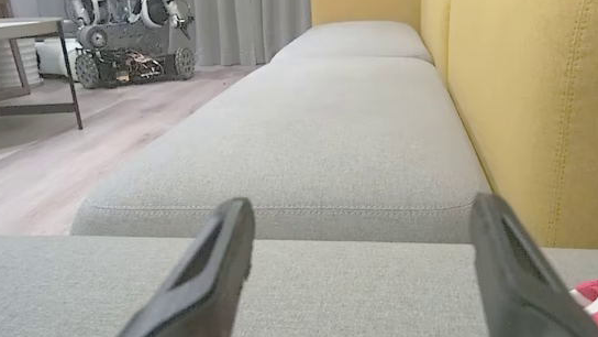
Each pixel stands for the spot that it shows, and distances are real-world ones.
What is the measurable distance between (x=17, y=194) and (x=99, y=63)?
1823mm

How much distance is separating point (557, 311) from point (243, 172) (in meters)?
0.663

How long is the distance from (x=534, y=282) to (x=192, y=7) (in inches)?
161.66

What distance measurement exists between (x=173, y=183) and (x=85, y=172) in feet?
4.248

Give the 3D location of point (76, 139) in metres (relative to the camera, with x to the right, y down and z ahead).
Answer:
(-0.897, -0.118, 2.301)

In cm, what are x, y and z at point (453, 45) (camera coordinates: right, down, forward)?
(40.3, -32.0, 138.1)

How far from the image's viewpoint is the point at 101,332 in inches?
14.29

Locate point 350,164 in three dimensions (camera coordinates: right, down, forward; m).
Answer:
(0.069, -0.005, 0.720)

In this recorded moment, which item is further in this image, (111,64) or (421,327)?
(111,64)

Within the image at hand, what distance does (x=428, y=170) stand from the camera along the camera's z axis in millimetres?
713

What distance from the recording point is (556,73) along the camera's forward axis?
0.536m

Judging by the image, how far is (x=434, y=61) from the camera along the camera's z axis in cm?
184.9

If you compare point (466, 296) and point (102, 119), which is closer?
point (466, 296)

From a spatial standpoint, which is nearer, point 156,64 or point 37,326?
point 37,326

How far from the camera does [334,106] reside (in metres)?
0.992

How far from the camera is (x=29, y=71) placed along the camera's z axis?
350.7 cm

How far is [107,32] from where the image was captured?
11.292 ft

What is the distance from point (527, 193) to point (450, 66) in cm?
85.9

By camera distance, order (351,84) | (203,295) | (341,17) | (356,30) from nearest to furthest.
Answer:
(203,295) → (351,84) → (356,30) → (341,17)

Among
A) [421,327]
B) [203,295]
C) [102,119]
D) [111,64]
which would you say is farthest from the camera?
[111,64]

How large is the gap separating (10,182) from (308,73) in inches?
44.19

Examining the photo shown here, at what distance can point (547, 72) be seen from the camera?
0.549 m

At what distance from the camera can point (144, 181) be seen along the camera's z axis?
742 mm
